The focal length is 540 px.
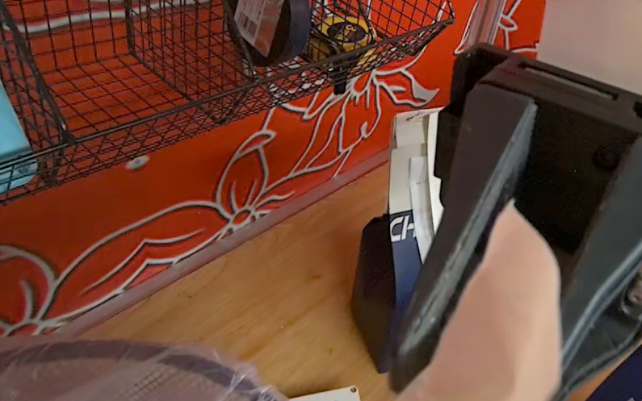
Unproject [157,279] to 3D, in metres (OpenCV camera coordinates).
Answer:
(-0.167, 0.077, 0.677)

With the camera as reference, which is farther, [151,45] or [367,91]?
[367,91]

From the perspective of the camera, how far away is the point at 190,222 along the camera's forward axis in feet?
2.228

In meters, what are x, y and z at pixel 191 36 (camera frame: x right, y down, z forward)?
(-0.110, -0.141, 0.527)

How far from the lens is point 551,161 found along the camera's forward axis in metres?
0.156

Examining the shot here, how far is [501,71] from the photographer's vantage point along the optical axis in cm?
16.3

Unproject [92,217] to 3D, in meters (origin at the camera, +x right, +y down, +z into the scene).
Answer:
(-0.202, 0.011, 0.588)

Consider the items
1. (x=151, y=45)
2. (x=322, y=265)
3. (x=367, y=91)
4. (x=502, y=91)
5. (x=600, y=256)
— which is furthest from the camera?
(x=367, y=91)

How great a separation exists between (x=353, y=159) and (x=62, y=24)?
46.0cm

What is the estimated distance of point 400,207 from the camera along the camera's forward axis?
50.8 centimetres

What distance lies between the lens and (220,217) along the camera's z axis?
70.9 cm

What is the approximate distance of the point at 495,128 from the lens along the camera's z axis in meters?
0.145

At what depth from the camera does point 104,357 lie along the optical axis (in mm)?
278

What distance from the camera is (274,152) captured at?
28.06 inches

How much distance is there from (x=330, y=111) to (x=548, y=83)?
602 mm

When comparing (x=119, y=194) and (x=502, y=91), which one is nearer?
(x=502, y=91)

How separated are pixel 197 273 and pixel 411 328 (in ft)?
1.857

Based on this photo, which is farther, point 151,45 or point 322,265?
point 322,265

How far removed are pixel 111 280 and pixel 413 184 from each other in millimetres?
336

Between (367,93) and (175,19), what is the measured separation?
33.4cm

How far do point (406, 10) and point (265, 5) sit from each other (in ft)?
1.084

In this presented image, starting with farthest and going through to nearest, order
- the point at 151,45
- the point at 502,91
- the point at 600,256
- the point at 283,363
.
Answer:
the point at 283,363 → the point at 151,45 → the point at 502,91 → the point at 600,256

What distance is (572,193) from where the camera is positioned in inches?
6.15
